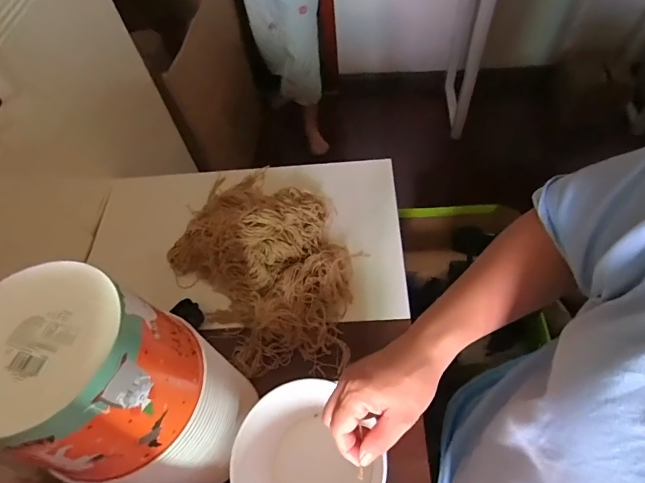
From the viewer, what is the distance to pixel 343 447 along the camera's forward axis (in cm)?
35.4

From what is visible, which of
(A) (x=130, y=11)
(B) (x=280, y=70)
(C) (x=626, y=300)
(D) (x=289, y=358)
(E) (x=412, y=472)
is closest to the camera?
(C) (x=626, y=300)

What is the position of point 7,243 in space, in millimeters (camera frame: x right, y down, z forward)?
(-562, 3, 775)

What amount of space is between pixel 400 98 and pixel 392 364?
1.79m

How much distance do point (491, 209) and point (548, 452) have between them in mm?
868

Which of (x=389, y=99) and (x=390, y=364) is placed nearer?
(x=390, y=364)

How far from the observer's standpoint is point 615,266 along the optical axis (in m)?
0.26

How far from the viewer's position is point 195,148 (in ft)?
4.29

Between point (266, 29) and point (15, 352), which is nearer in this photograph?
point (15, 352)

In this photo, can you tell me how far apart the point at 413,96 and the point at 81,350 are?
1877 mm

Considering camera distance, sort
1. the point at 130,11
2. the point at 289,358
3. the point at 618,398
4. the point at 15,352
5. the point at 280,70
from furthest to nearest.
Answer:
the point at 280,70 → the point at 130,11 → the point at 289,358 → the point at 15,352 → the point at 618,398

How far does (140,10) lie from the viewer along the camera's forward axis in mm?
1521

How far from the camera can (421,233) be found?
1.04 m

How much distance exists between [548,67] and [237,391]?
259.6 cm

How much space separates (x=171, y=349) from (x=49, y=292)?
0.339 feet

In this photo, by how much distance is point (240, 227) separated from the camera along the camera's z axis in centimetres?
67.6

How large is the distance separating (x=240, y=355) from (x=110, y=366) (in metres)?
0.36

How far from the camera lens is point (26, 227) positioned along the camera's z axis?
779 mm

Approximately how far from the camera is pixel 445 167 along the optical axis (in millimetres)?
2173

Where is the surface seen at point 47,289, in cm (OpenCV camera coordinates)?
(-21.4, 3.7, 33.6)

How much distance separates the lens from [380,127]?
205.2cm

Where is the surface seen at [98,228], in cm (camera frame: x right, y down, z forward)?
(-42.1, -2.4, 80.8)

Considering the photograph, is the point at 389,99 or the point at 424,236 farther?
the point at 389,99
